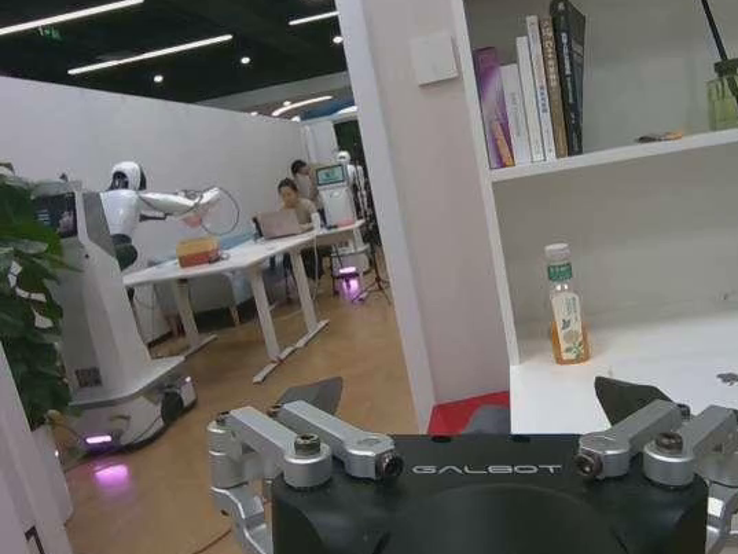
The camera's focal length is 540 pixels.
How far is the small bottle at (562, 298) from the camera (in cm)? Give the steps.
Real size ≈ 20.3 cm
Edge pixels: (553, 245), (573, 363)
Size in pixels = √((573 − 553)² + (363 − 245)²) = 120 px
Distance from the camera = focal length × real size ÷ size in pixels = 540 × 20.3 ÷ 120 = 91.3 cm
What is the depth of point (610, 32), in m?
1.047
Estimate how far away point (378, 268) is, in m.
5.789
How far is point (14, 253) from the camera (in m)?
2.002
